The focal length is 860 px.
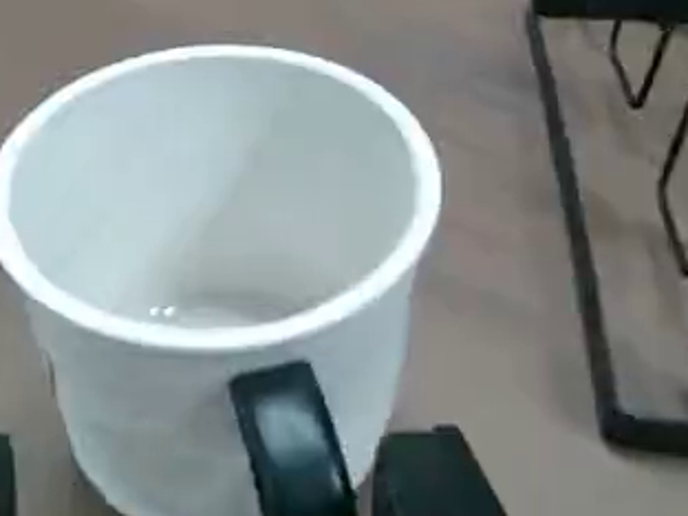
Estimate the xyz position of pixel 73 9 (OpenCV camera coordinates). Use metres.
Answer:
(-0.127, -0.117, 0.382)

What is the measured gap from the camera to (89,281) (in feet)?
0.699

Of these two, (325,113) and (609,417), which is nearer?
(325,113)

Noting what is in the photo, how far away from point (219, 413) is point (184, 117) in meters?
0.086

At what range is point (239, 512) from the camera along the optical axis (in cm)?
18.3

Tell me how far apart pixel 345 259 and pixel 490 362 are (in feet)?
0.190

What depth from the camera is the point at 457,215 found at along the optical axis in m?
0.296

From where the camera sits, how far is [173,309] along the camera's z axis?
0.805 ft

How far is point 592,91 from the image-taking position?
0.352m

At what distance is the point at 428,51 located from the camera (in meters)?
0.368

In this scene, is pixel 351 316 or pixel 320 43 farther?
pixel 320 43

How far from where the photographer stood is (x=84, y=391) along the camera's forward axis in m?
0.164

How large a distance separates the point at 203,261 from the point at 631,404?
0.124 m

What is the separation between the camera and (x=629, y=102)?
0.339 m

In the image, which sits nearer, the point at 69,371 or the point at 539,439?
the point at 69,371

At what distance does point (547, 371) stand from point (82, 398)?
0.138 meters

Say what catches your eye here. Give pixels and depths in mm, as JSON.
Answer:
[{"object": "cup", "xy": [215, 270], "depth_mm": 244}]

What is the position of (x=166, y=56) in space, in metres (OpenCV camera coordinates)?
(-0.044, -0.050, 0.203)
